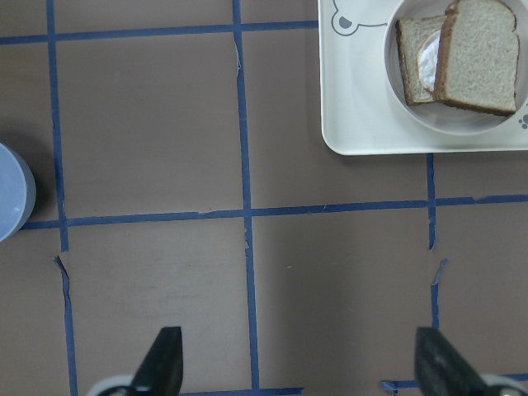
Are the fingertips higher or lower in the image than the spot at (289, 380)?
The fingertips are higher in the image.
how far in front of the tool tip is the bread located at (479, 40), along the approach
31.3 cm.
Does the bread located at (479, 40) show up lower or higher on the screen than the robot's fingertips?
In the picture, the bread located at (479, 40) appears higher than the robot's fingertips.
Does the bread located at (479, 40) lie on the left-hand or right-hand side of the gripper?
Right, as far as I can tell.
